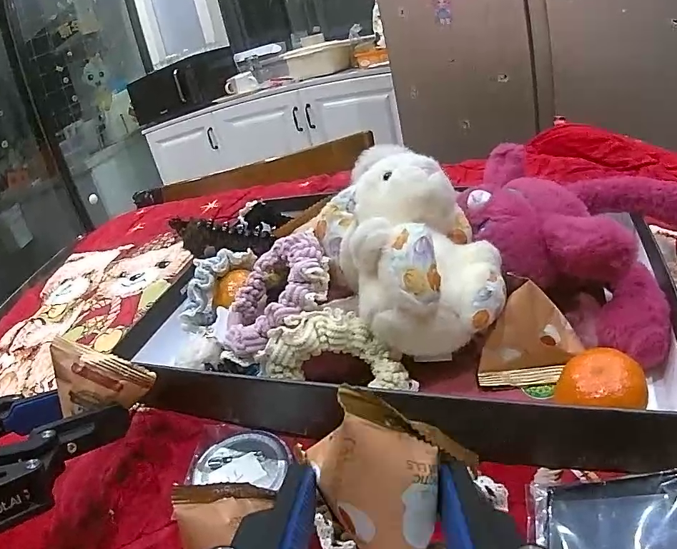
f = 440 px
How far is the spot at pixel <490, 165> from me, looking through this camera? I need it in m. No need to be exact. ~0.28 meters.
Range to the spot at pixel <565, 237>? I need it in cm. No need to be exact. ~20 centimeters.
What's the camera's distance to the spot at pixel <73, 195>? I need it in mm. ~1743 millimeters.
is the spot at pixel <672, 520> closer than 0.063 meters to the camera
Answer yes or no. No.
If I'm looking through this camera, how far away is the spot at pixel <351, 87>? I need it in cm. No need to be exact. ~161 centimeters.
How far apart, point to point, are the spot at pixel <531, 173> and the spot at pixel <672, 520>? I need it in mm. ~374 millimeters.
